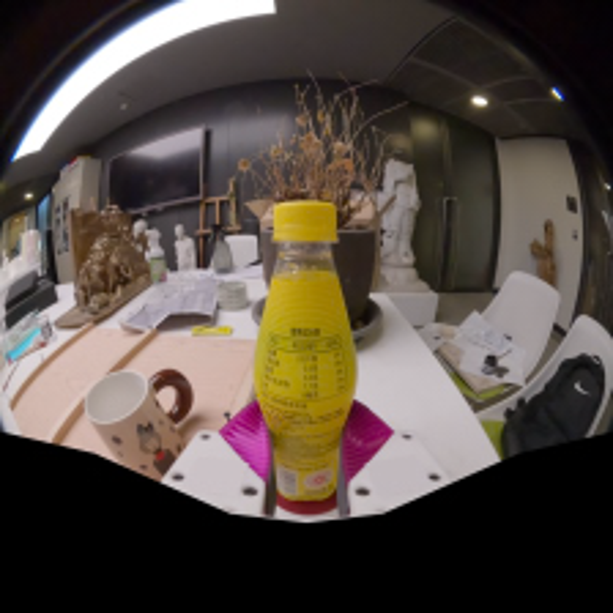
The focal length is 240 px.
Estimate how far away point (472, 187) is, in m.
2.44
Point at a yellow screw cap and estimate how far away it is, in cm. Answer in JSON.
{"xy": [302, 220], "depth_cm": 9.8}
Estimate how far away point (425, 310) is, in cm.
199.2
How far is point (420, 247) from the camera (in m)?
2.76
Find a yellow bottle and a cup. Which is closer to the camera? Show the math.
Yellow bottle: at (305, 354), depth ≈ 9.8 cm
Cup: at (124, 406), depth ≈ 19.2 cm
Depths: 9.8 < 19.2
Answer: yellow bottle
